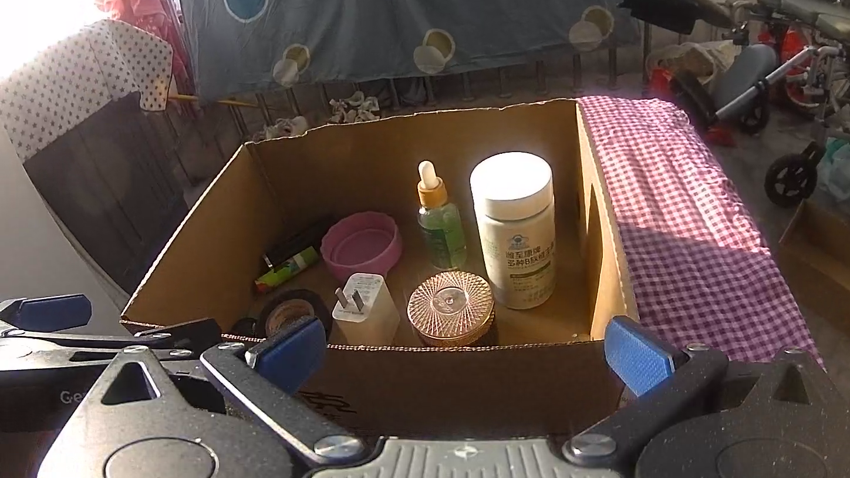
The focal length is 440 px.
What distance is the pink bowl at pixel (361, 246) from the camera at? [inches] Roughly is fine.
Its depth is about 15 inches.

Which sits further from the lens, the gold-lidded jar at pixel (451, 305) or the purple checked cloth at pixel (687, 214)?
Probably the purple checked cloth.

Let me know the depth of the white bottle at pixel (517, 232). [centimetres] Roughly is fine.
Maybe 26 centimetres.

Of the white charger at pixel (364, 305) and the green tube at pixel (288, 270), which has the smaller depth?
The white charger, I think.

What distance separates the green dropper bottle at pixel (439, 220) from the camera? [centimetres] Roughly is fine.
Approximately 32 centimetres.

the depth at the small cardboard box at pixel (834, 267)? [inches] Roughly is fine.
It's 30 inches away.

